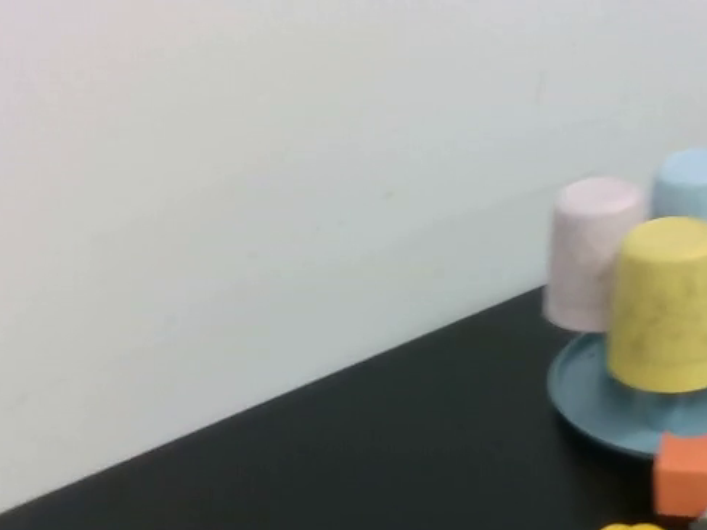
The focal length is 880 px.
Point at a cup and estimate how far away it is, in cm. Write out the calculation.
Location: (598, 209)
Opposite edges: (560, 326), (612, 177)
Apparent size = sqrt((612 - 560)^2 + (326 - 177)^2) = 158 px
Physical size: about 10.8 cm
Depth = focal length * physical size / apparent size = 880 * 10.8 / 158 = 60.2 cm
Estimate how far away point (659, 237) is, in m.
0.529
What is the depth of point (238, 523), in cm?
58.0
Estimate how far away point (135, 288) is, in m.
0.624
